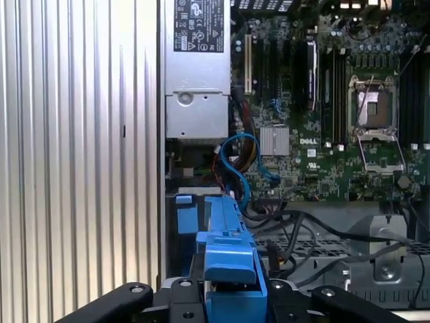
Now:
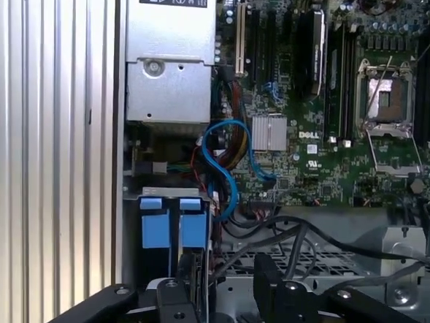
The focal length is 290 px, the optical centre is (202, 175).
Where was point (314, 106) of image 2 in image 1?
[312, 117]
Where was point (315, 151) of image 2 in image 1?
[313, 155]
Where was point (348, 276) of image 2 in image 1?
[342, 256]
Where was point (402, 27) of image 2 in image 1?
[385, 47]
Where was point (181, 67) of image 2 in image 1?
[205, 97]
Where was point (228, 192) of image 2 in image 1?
[242, 191]
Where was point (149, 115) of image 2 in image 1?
[183, 133]
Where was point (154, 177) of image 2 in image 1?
[183, 180]
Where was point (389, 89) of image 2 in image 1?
[376, 100]
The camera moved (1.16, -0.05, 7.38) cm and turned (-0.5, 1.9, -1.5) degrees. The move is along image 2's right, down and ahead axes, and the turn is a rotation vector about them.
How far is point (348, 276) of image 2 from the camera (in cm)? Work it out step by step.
Match in image 1: (342, 256)
Lens distortion: small
Corrected for the turn = (342, 256) rotated by (0.5, -1.9, 1.5) degrees = (328, 256)
Parallax in x = 328 − 348 = -20 px
Pixels from centre = 328 − 202 = 126 px
Depth = (focal length × move right − pixels from centre × move ahead) / parallax = (290 × 1.16 − 126 × 7.38) / (-20) = (336.4 − 929.88) / (-20) = -593.48 / (-20) = 29.7 cm
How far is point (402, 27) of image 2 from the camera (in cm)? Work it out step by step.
Match in image 1: (385, 47)
Lens distortion: small
Corrected for the turn = (385, 47) rotated by (0.5, -1.9, 1.5) degrees = (376, 51)
Parallax in x = 376 − 402 = -26 px
Pixels from centre = 376 − 202 = 174 px
Depth = (focal length × move right − pixels from centre × move ahead) / parallax = (290 × 1.16 − 174 × 7.38) / (-26) = (336.4 − 1284.12) / (-26) = -947.72 / (-26) = 36.5 cm
